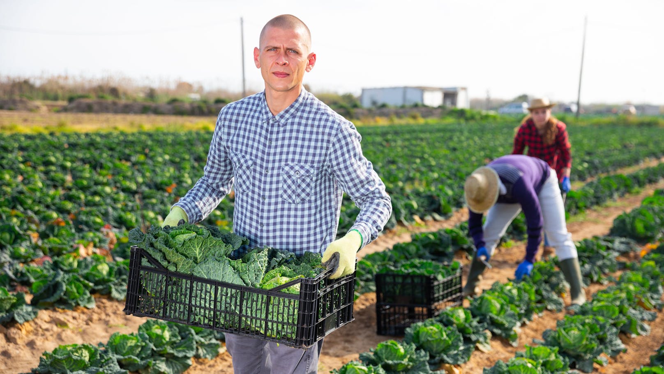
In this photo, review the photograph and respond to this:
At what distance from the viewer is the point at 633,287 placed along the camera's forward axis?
18.3 ft

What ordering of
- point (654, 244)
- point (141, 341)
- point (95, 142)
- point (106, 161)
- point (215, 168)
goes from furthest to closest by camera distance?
point (95, 142) → point (106, 161) → point (654, 244) → point (141, 341) → point (215, 168)

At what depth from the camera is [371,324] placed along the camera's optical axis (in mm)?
5105

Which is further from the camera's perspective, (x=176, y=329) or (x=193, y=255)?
(x=176, y=329)

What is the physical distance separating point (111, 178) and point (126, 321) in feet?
20.9

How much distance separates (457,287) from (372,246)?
2.91 meters

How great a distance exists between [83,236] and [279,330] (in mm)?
5423

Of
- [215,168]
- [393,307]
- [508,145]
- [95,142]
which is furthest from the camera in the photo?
[508,145]

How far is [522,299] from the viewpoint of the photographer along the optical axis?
5.14 metres

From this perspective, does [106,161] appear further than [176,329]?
Yes

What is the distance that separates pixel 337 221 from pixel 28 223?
6.17 m

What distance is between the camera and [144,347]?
3.86 metres

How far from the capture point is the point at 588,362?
432 cm

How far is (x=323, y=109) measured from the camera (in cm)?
247

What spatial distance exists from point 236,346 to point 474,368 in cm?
245

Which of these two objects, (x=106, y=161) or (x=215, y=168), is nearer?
(x=215, y=168)

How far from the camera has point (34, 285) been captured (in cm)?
485

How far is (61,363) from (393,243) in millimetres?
5298

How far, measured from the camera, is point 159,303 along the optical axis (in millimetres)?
2162

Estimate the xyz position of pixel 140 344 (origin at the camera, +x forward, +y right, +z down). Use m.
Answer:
(3.83, -1.31, 1.07)

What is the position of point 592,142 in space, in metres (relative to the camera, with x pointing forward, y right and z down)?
(22.56, 10.48, -1.77)

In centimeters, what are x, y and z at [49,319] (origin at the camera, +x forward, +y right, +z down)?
(468, -236, 110)

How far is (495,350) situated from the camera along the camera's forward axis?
4.62 meters
